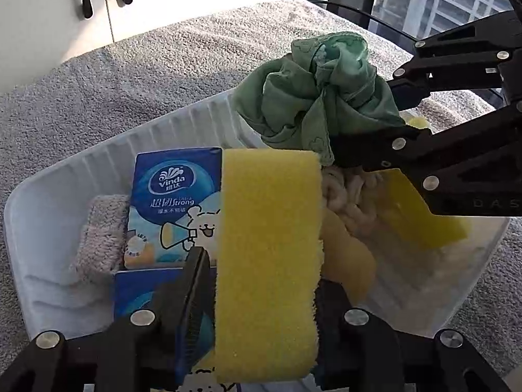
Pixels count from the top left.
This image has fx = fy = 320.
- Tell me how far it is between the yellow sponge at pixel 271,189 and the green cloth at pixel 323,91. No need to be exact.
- 0.07 meters
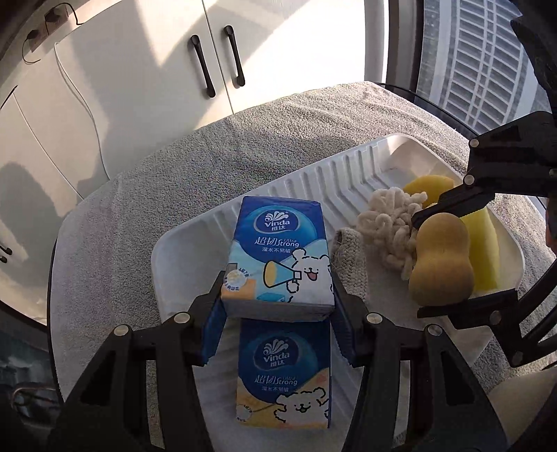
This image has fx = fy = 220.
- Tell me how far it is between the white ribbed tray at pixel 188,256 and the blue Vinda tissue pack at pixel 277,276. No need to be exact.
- 0.09 meters
